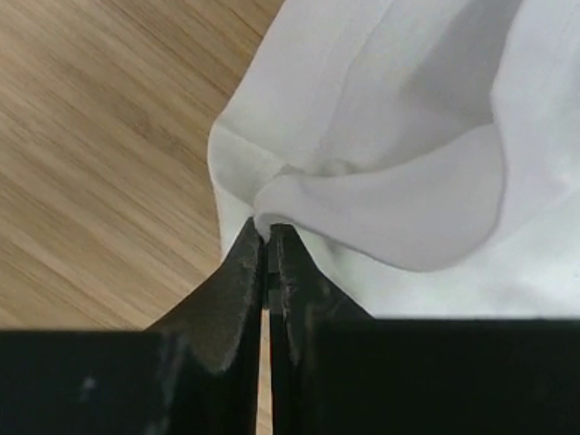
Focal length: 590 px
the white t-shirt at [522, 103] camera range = 6 in
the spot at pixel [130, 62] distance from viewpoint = 6 in
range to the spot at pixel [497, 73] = 6 in
